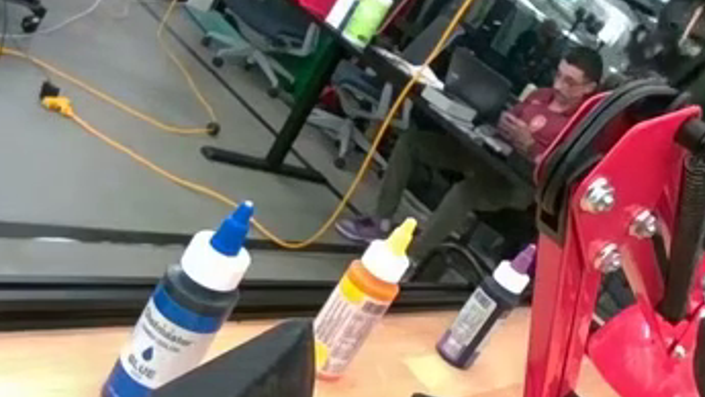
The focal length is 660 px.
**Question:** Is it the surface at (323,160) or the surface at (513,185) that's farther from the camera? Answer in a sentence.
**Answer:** It's the surface at (323,160).

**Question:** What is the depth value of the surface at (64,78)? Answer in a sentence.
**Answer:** I'd estimate 2.83 m.

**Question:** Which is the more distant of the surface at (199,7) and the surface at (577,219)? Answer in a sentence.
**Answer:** The surface at (199,7), it's more distant.

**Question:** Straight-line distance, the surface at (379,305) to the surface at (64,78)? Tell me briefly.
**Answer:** Straight line: 2.73 m.

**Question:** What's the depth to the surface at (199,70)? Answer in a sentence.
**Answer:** It's 3.70 m away.

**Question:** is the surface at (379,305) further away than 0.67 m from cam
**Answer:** No

